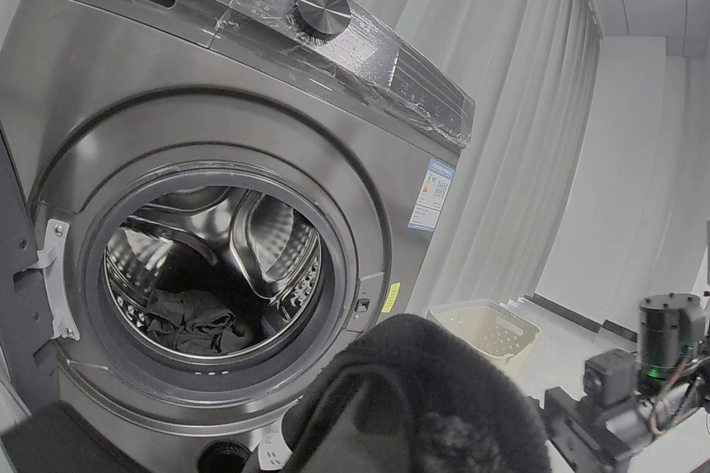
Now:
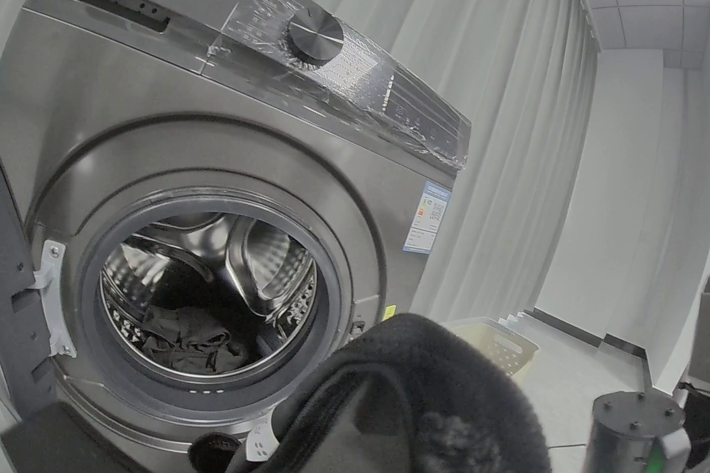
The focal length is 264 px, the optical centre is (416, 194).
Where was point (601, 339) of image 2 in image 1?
[600, 325]
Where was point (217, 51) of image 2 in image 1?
[225, 25]
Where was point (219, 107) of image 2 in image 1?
[226, 80]
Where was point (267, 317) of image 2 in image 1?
[271, 300]
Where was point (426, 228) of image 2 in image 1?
[430, 206]
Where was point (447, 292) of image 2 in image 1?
[449, 274]
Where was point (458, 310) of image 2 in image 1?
[460, 292]
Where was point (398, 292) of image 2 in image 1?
[402, 270]
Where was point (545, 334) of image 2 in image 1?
[545, 319]
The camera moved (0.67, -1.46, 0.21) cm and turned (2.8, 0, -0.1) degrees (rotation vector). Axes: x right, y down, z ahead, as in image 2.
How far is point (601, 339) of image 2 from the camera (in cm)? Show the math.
Same point in image 1: (600, 325)
Lens distortion: too large to triangulate
Depth ≈ 178.5 cm
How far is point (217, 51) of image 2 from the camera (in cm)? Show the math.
Same point in image 1: (225, 25)
Lens distortion: too large to triangulate
Depth ≈ 17.8 cm
